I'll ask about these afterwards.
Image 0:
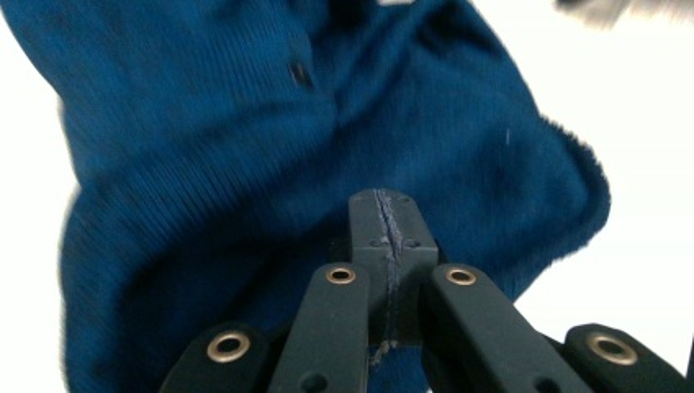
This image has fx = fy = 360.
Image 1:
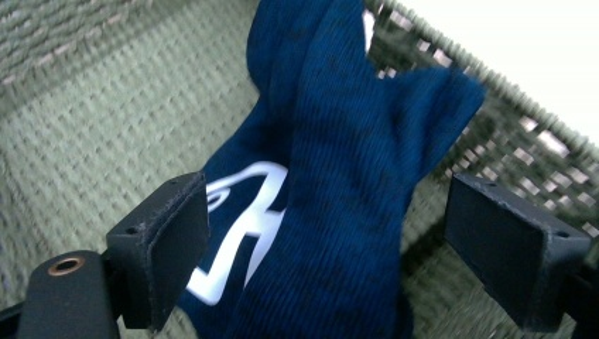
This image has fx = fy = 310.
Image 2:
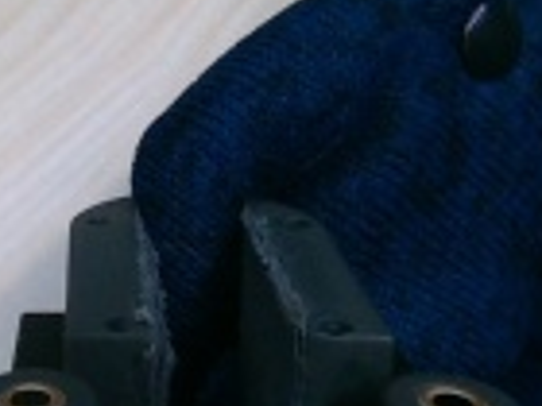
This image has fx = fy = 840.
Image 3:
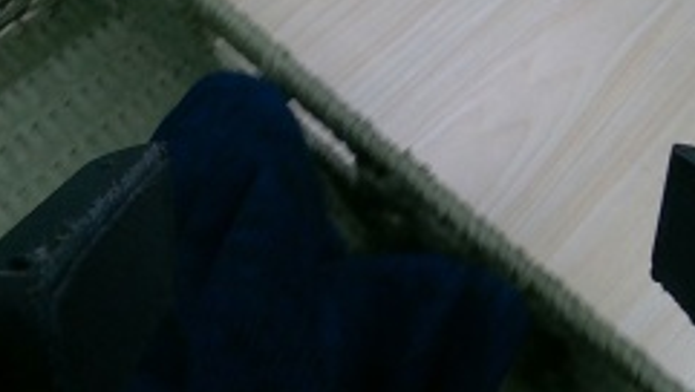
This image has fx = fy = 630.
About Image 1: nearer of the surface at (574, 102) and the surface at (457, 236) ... The surface at (457, 236)
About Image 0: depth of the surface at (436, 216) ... 12.1 cm
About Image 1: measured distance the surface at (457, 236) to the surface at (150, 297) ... 8.3 cm
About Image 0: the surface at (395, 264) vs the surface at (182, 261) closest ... The surface at (395, 264)
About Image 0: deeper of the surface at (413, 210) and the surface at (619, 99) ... The surface at (619, 99)
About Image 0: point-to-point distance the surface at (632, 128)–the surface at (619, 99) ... 1.8 cm
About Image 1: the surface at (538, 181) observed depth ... 13.7 cm
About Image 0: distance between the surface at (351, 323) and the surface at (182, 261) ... 7.0 cm
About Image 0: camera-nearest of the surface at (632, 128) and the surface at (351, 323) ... The surface at (351, 323)
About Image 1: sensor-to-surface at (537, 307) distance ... 6.5 cm
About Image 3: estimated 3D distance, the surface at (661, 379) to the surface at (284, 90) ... 11.8 cm
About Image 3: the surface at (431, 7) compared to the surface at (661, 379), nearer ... The surface at (661, 379)
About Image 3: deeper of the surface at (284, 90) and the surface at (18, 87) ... The surface at (18, 87)
